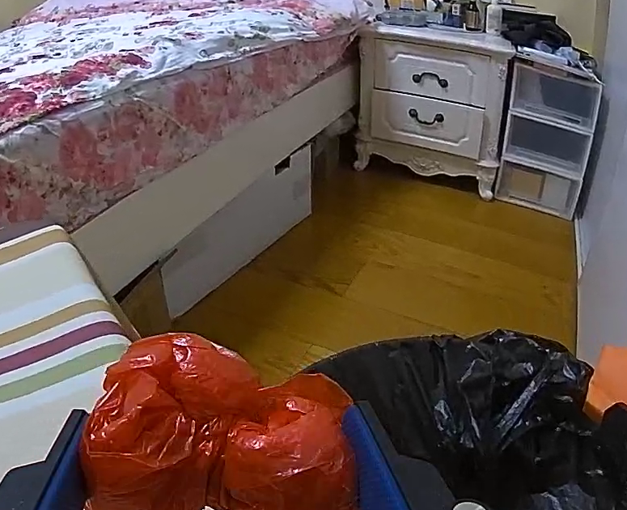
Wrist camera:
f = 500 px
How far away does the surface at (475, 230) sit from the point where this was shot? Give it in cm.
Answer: ~156.3 cm
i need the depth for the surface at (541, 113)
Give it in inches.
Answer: ~60.8 in
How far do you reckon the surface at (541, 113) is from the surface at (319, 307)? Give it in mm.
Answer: ~1049 mm
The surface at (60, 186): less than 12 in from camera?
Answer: no
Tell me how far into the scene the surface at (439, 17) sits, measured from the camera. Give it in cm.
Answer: ~167.8 cm
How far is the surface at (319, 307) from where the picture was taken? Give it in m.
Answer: ~1.223 m
